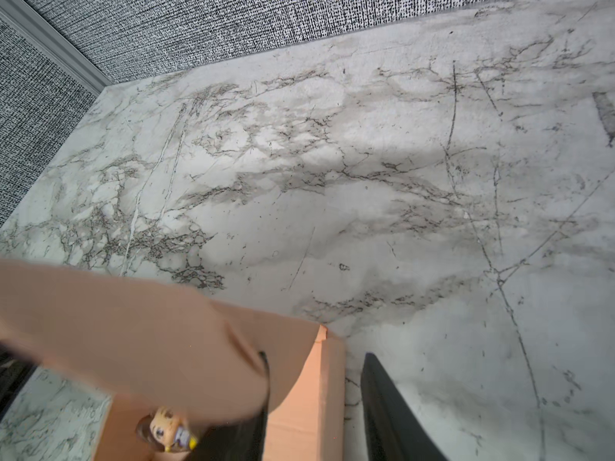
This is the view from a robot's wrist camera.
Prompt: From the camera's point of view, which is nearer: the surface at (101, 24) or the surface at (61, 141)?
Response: the surface at (101, 24)

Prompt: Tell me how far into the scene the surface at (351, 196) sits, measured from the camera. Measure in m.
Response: 0.225 m

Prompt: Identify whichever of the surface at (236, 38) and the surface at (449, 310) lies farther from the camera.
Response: the surface at (236, 38)

